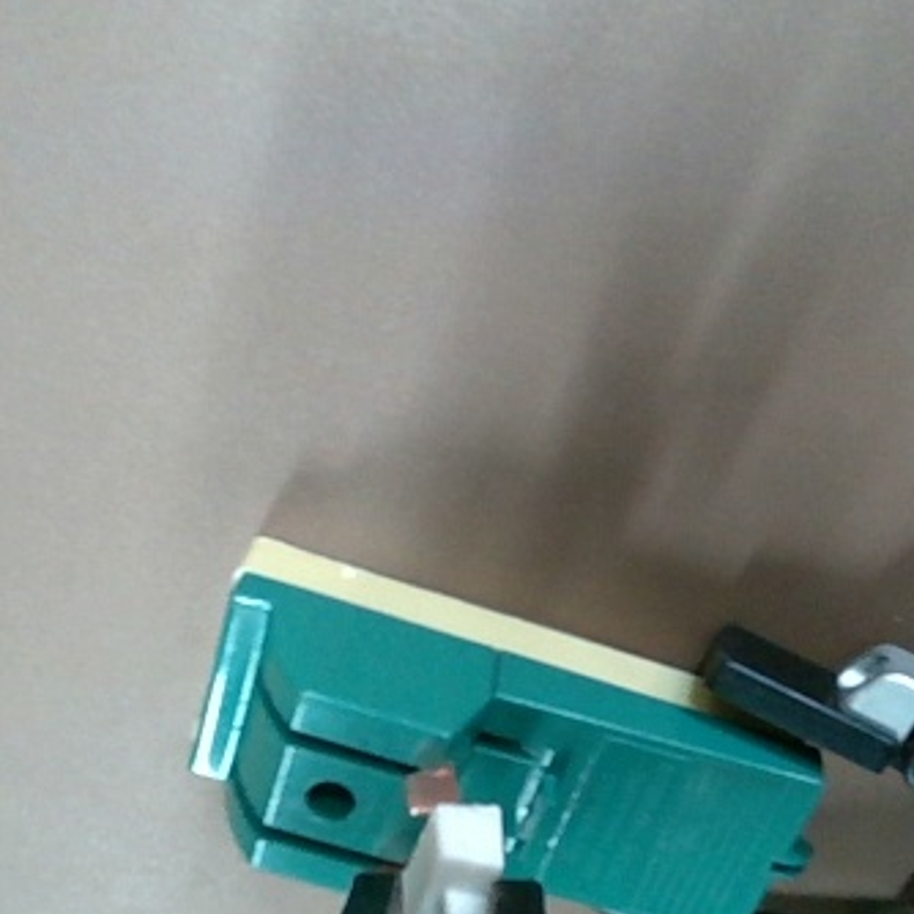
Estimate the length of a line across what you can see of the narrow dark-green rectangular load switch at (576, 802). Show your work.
True size ~ 11.6 cm
Endpoints: (212, 685), (790, 872)
Size in the image = sqrt((790 - 212)**2 + (872 - 685)**2) = 607 px
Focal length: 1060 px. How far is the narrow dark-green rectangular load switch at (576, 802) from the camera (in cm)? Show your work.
Distance from the camera = focal length * true size / size in the image = 1060 * 11.6 / 607 = 20.3 cm
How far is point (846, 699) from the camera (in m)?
0.189
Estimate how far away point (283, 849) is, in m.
0.185
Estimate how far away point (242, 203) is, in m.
0.187
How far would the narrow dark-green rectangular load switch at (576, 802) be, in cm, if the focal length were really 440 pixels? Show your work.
Distance from the camera = focal length * true size / size in the image = 440 * 11.6 / 607 = 8.4 cm
